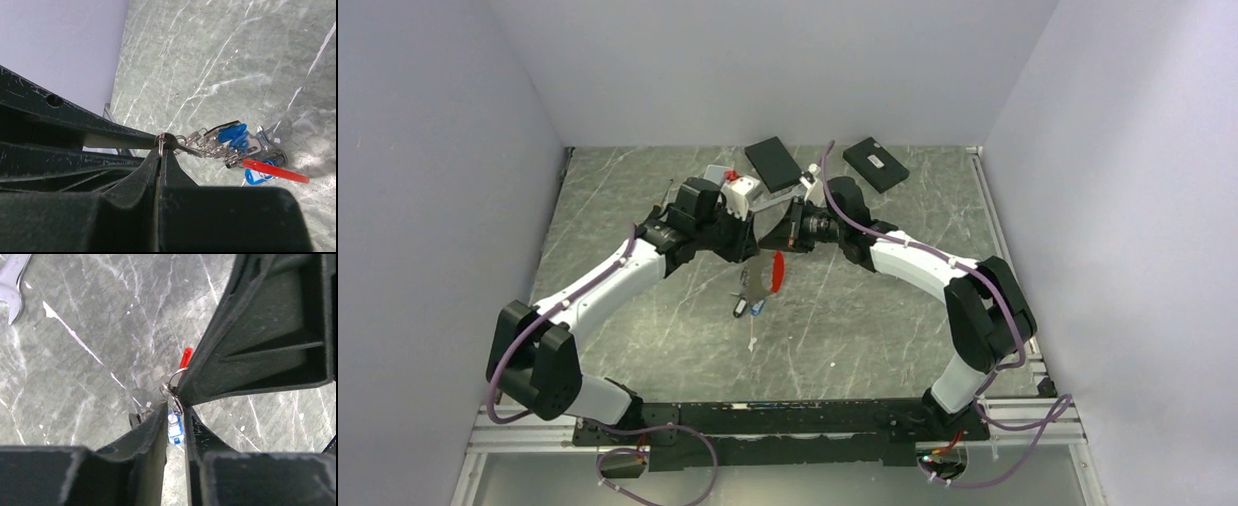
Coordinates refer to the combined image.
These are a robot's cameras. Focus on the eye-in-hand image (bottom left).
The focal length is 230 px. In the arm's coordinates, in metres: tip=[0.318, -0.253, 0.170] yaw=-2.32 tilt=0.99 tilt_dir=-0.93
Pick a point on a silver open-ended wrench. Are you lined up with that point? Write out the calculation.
Silver open-ended wrench: pixel (0, 288)
Where the gripper would land if it went straight down: (149, 403)
Gap right in the image ≈ -0.170 m
Gap up in the image ≈ 0.127 m
Image right, in the arm's axes = (cos(yaw), sin(yaw)) = (cos(-2.32), sin(-2.32)) = (-0.681, -0.732)
Image up, in the arm's axes = (-sin(yaw), cos(yaw)) = (0.732, -0.681)
Move = gap right × image right + gap up × image up = -0.170 × (-0.681, -0.732) + 0.127 × (0.732, -0.681) = (0.209, 0.038) m
New position = tip + move = (0.318, -0.253) + (0.209, 0.038) = (0.527, -0.215) m
Distance to move = √(0.209² + 0.038²) = 0.212 m
Lined up (within 0.02 m)? 0.212 ≥ 0.02, so no
